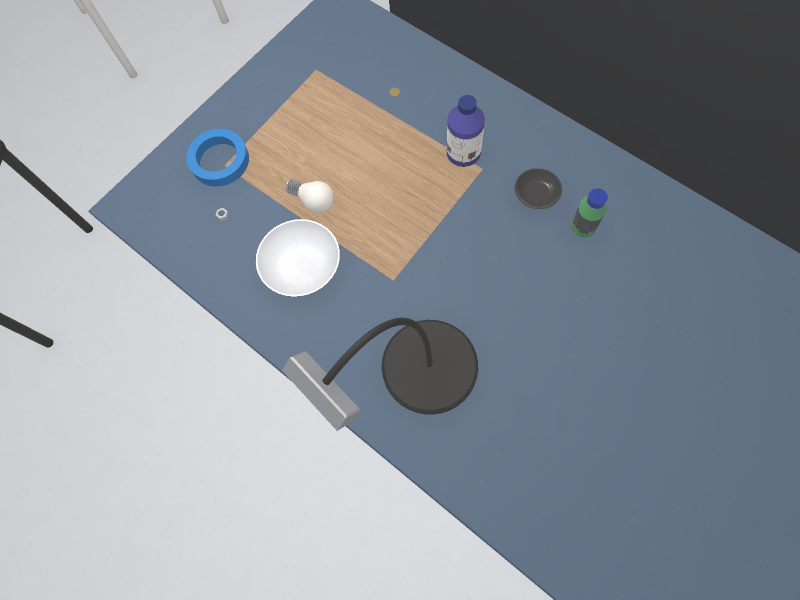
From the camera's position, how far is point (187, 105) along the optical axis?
2.134 m

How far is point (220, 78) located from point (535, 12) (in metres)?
1.288

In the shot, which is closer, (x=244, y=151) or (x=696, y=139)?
(x=244, y=151)

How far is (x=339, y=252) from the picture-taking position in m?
1.054

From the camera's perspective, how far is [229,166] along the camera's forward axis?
3.735 feet

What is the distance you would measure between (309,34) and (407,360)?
0.720 metres

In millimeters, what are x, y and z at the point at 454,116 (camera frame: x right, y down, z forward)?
(91, -307, 1045)

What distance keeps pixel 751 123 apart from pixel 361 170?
71.0cm

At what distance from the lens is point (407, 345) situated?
100.8 centimetres

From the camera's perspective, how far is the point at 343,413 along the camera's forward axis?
2.096 ft

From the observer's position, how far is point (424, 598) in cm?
155.6

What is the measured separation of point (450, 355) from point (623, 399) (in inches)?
10.96

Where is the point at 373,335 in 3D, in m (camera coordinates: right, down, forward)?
(-0.028, 0.037, 0.654)

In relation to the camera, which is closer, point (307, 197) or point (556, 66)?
point (307, 197)

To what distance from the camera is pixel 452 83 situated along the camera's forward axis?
1210mm

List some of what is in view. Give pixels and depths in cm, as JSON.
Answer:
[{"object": "bulb", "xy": [312, 194], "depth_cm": 107.6}]

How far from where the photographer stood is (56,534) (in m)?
1.656

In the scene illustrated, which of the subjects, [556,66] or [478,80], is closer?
[478,80]
